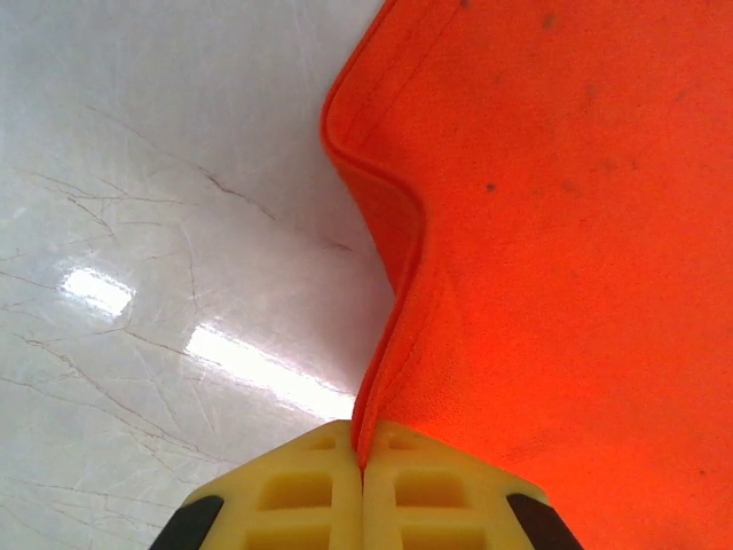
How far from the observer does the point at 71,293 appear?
126mm

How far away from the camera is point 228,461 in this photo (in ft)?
0.51

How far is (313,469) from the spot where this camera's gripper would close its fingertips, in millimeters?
24

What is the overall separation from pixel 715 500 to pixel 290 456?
0.22 metres

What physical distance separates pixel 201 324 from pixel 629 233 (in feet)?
0.47

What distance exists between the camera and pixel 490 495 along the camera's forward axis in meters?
0.06

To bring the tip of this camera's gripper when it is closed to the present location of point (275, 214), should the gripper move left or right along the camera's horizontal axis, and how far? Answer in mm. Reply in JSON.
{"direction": "left", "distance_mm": 25}

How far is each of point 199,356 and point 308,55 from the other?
0.09 metres

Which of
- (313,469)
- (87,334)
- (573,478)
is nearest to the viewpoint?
(313,469)

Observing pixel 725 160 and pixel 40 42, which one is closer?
pixel 40 42

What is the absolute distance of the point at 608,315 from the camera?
162mm

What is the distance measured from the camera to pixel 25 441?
0.14m

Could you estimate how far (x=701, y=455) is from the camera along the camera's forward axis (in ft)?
0.62

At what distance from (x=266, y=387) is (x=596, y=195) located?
0.411 feet

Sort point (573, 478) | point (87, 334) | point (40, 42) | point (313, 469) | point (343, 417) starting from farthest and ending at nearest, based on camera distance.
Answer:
point (573, 478)
point (343, 417)
point (87, 334)
point (40, 42)
point (313, 469)

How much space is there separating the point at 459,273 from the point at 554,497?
110mm

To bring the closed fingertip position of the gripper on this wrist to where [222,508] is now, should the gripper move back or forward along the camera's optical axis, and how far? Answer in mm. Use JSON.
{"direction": "back", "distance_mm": 32}

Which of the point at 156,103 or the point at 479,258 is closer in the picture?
the point at 156,103

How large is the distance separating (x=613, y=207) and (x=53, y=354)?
18.2 centimetres

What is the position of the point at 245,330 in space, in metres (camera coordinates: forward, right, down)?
(0.140, -0.036, 0.017)

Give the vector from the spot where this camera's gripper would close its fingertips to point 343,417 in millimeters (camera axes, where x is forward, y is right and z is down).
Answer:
(65, -7, 14)

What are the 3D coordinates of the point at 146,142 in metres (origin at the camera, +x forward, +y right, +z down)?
(0.117, -0.056, -0.035)

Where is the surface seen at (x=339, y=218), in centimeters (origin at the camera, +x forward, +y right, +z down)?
(13.4, -0.6, -1.7)

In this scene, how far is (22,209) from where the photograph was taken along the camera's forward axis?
0.383 ft

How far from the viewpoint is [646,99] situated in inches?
5.48

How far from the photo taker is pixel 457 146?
13.2 centimetres

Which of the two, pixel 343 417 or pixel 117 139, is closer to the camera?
pixel 117 139
